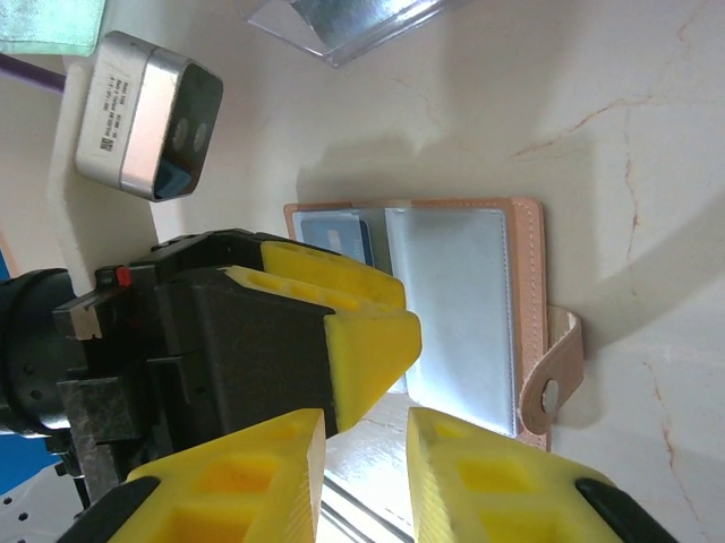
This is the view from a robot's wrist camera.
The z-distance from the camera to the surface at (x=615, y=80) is 13 cm.
